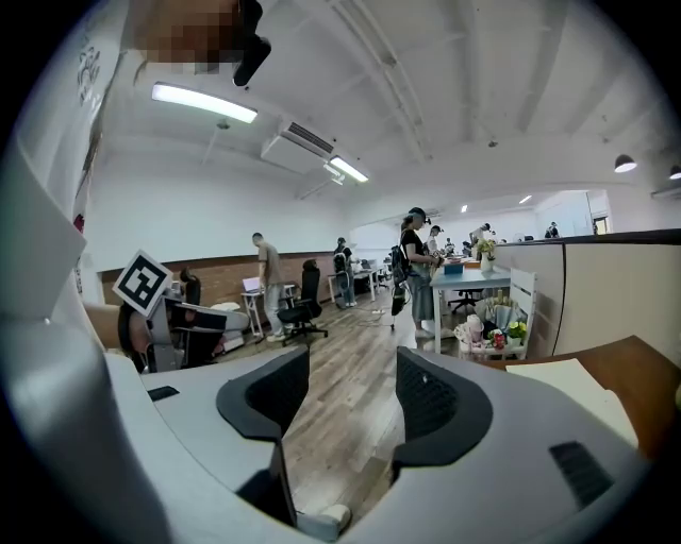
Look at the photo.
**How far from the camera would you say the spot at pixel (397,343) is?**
70.5 in

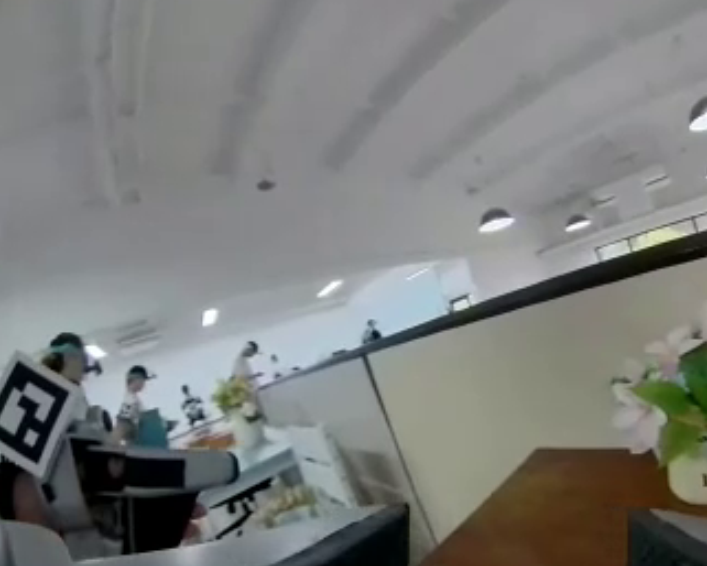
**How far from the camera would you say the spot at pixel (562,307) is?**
16.1 in

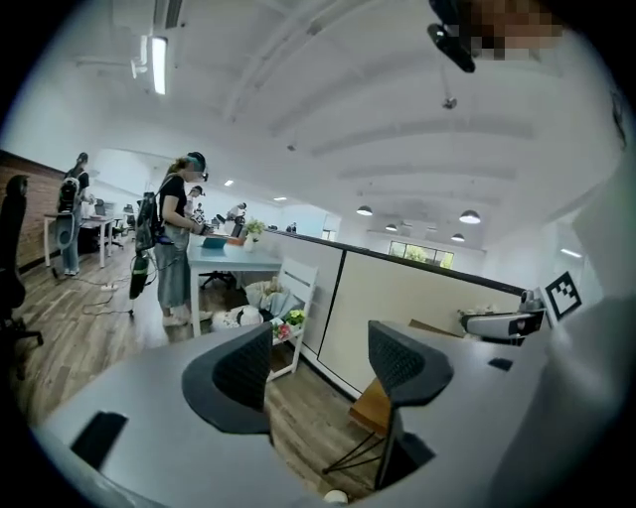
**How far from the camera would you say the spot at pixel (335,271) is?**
40.2 in

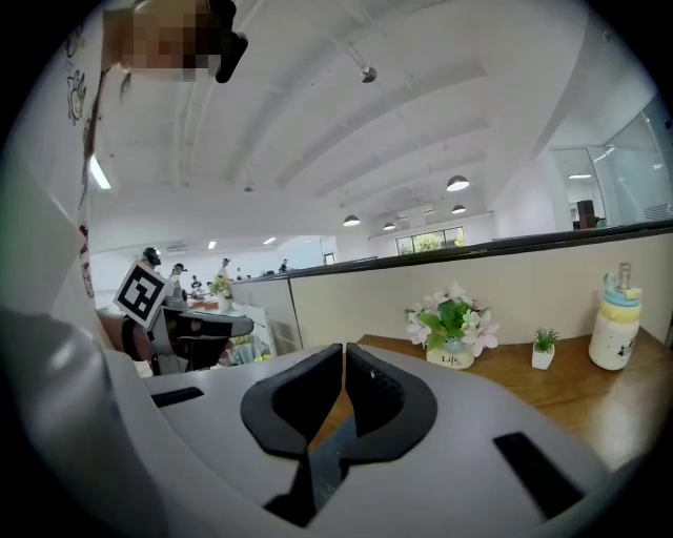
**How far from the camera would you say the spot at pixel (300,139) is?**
102.2 in

